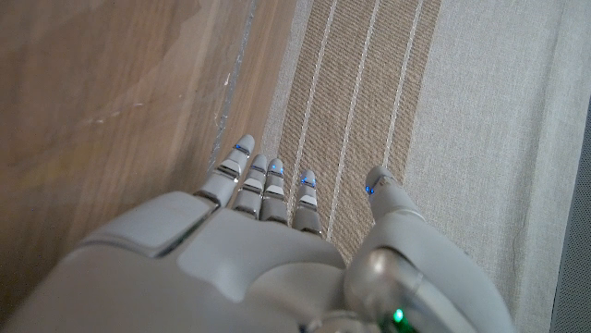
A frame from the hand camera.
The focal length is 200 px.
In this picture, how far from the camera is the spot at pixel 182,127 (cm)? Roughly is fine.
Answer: The estimated depth of the spot at pixel 182,127 from the camera is 17 cm.
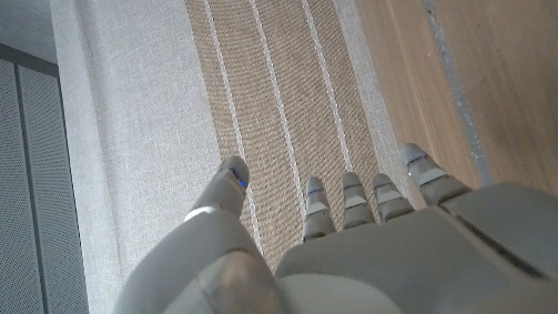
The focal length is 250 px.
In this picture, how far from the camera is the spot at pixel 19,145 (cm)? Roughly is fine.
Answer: The estimated depth of the spot at pixel 19,145 from the camera is 116 cm.
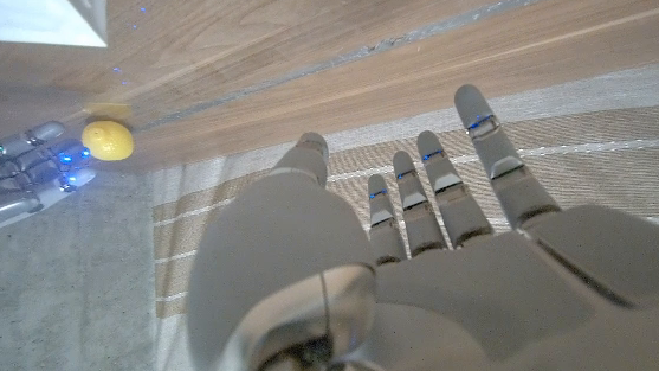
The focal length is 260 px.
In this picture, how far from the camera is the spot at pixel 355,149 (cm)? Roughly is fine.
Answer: The estimated depth of the spot at pixel 355,149 from the camera is 55 cm.
